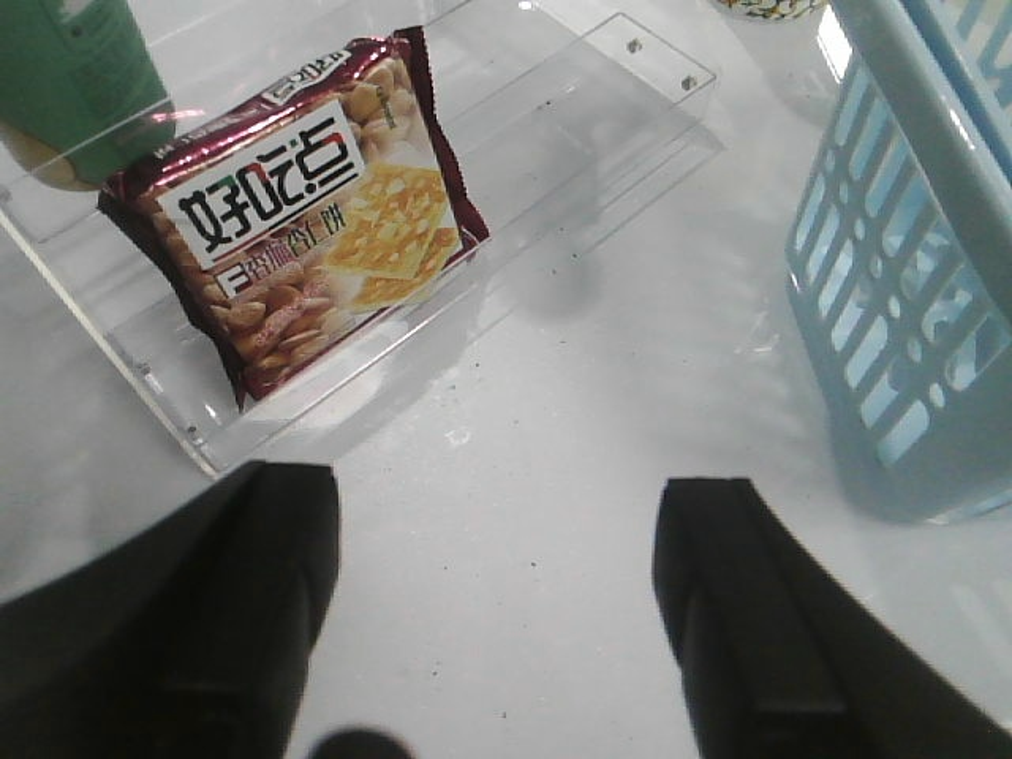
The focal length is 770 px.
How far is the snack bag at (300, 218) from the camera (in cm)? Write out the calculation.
Real size ≈ 13.4 cm
Edge pixels: (177, 292), (441, 134)
Size in pixels = √((441 - 177)² + (292 - 134)²) = 308 px
Distance = focal length × real size / size in pixels = 770 × 13.4 / 308 = 33.5 cm
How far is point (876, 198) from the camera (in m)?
0.300
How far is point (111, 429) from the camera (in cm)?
37.1
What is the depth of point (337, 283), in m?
0.348
